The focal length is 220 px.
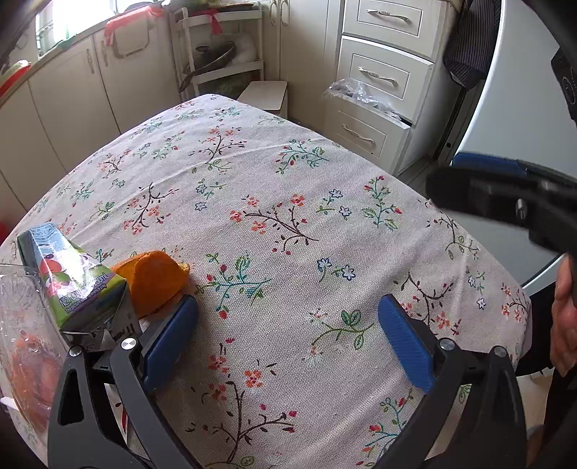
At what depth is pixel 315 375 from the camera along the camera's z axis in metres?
0.092

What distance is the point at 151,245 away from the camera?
13.4cm

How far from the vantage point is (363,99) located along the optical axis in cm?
57.8

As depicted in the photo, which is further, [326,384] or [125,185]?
[125,185]

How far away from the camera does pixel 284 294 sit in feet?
0.386

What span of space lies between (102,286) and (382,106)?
73.6 cm

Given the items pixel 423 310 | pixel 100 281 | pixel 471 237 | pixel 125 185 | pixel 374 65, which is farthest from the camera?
pixel 374 65

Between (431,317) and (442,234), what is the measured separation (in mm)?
68

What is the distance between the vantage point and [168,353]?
7.4 centimetres

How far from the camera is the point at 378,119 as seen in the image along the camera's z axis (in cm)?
58.7

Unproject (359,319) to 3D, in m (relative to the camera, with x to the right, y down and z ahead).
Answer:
(0.038, 0.045, 0.109)

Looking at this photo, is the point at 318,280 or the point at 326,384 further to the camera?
the point at 318,280

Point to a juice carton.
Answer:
[72,281]

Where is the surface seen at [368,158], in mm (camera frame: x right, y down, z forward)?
(283, -269, 712)

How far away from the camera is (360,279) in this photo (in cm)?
12.2

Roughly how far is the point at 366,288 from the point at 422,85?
640mm

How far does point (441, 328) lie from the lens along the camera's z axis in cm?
10.0

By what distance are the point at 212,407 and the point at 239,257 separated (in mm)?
87
